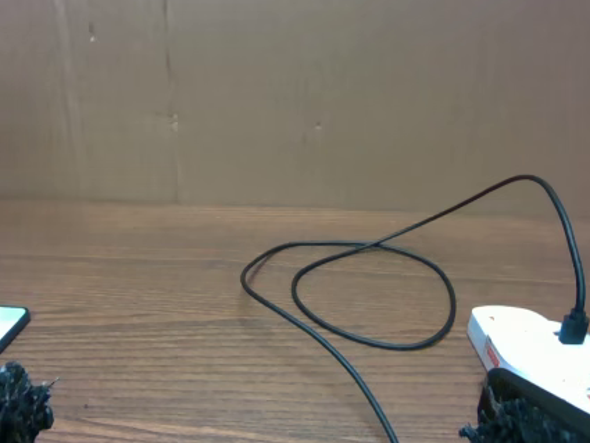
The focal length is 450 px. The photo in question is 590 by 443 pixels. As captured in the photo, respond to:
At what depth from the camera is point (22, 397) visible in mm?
83

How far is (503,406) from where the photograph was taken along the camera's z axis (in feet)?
0.291

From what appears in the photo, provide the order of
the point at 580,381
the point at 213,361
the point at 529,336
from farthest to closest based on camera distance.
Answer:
the point at 213,361 > the point at 529,336 > the point at 580,381

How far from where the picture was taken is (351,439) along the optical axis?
0.296 metres

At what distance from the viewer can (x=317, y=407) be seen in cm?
32.0

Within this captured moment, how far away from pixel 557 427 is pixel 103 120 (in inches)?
24.42

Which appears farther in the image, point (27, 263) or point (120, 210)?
point (120, 210)

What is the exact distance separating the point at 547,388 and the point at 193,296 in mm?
298

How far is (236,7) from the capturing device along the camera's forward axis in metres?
0.529

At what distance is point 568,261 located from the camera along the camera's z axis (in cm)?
51.2

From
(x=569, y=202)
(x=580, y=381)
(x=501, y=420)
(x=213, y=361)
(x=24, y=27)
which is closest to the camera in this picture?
(x=501, y=420)

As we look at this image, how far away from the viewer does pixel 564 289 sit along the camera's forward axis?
463 mm

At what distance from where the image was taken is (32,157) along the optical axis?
0.613 metres

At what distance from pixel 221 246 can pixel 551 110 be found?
0.436m

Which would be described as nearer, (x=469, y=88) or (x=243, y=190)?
(x=469, y=88)

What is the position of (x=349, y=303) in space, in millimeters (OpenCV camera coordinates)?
(50, 78, 434)

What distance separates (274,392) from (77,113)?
0.465 meters

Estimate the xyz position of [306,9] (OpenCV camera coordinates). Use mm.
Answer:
(12, -248, 529)

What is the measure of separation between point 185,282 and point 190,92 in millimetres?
257

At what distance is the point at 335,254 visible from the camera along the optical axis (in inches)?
20.34

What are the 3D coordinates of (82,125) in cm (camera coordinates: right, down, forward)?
(-29.0, -13.1, 59.2)

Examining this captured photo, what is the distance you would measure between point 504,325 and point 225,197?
1.284 ft

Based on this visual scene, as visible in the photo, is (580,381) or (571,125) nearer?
(580,381)
